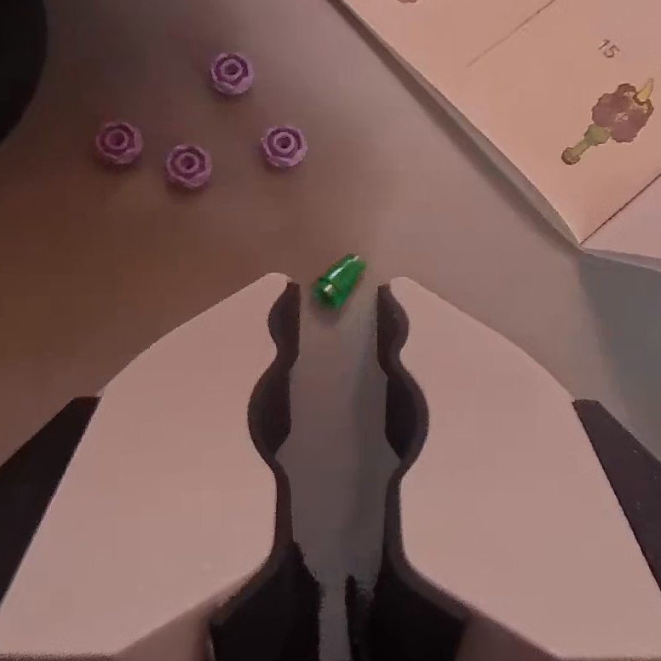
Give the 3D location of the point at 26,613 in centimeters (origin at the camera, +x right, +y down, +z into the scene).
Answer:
(-3.0, 2.8, 6.8)

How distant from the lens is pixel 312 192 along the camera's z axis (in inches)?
6.03

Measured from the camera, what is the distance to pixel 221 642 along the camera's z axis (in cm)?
6.9

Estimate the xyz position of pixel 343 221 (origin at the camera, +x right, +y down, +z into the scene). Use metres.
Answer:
(0.003, -0.024, 0.152)

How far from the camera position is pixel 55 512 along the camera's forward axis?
7.9 centimetres

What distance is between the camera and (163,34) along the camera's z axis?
161 millimetres

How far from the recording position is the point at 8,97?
15.0cm

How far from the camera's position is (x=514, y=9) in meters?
0.162

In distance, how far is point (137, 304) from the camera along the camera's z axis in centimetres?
14.7

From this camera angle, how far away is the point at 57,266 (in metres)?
0.148

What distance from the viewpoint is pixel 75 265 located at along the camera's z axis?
0.148 m
